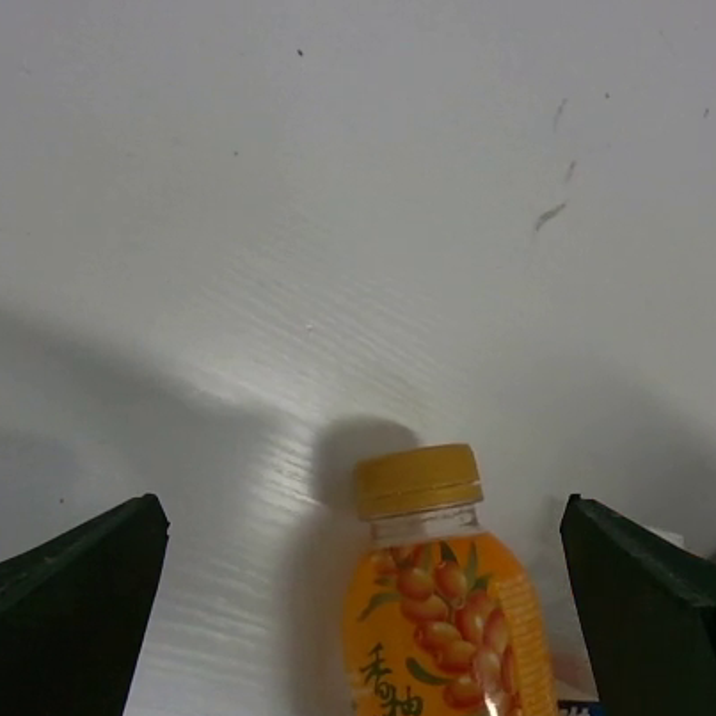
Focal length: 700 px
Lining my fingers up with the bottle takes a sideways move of 2 centimeters to the right.
